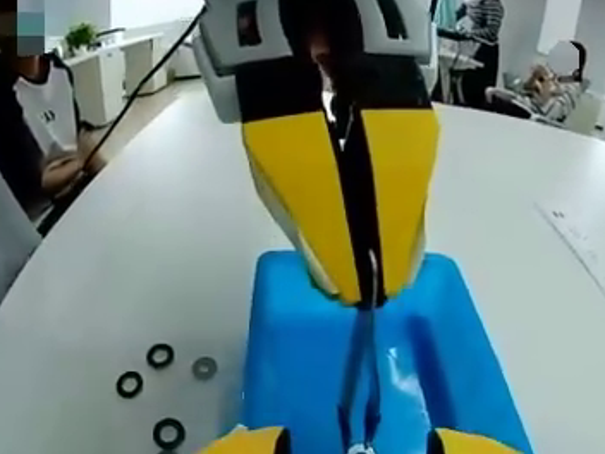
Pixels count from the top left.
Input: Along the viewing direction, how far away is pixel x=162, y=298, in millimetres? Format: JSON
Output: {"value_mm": 256}
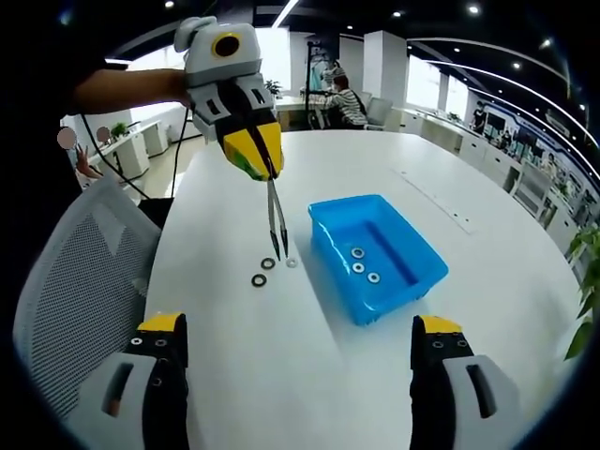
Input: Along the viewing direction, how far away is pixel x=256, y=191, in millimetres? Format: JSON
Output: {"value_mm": 398}
